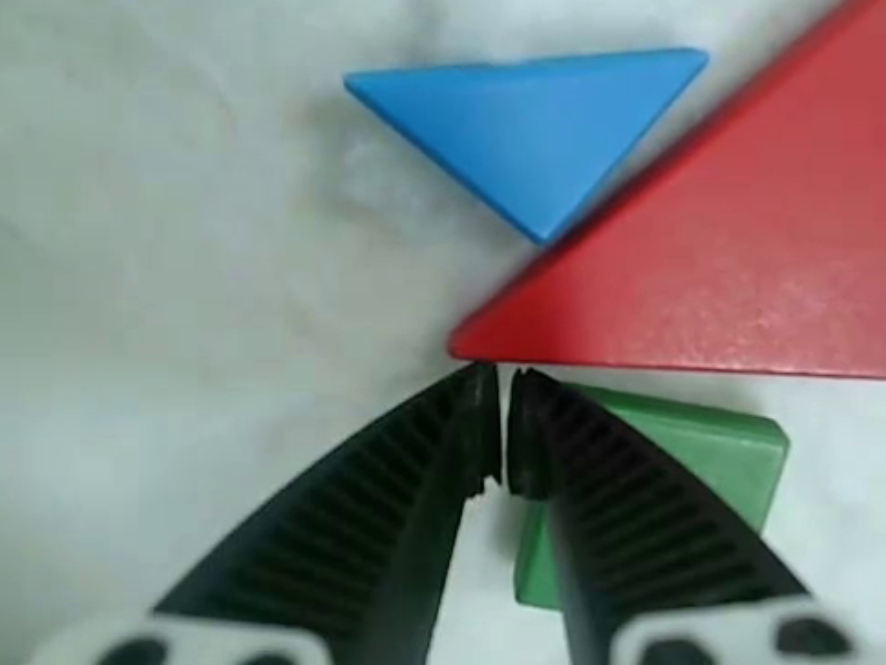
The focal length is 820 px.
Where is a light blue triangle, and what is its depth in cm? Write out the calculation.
Position in the image: (528, 134)
Edges: (525, 63), (539, 242)
Size in the image = sqrt((539 - 525)**2 + (242 - 63)**2) = 180 px
Physical size ~ 2.4 cm
Depth = focal length * physical size / size in the image = 820 * 2.4 / 180 = 10.9 cm
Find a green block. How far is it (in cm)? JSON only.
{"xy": [735, 452], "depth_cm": 12.7}
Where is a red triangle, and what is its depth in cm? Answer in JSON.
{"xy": [771, 247], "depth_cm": 11.9}
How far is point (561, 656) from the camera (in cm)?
14.6
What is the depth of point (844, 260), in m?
0.120
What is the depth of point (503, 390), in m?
0.131
